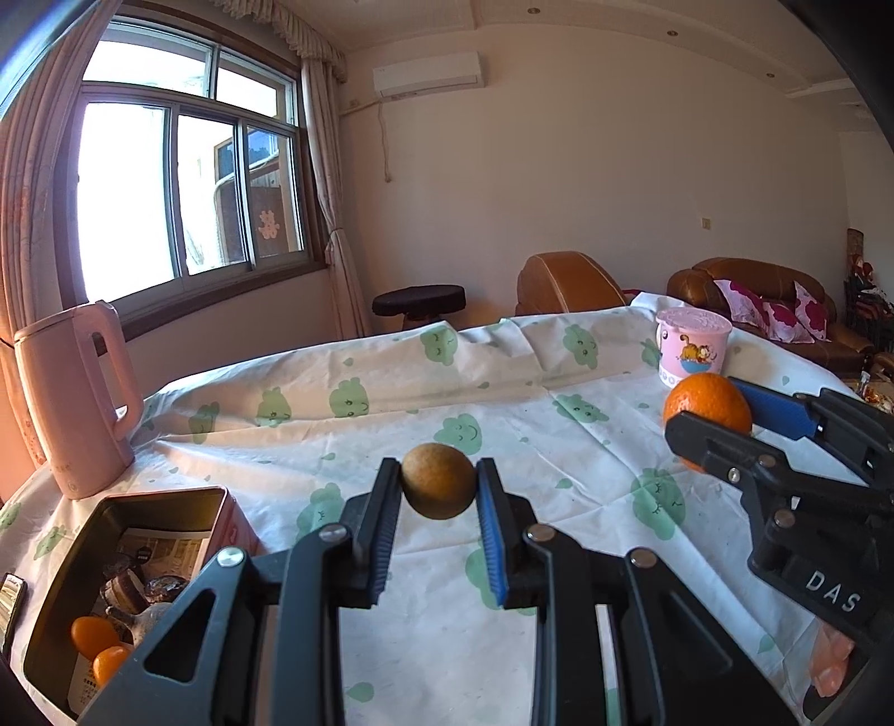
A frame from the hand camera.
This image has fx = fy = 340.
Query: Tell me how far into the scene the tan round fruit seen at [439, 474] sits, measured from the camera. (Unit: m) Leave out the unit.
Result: 0.105
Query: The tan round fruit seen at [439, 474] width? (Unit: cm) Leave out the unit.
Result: 2.3
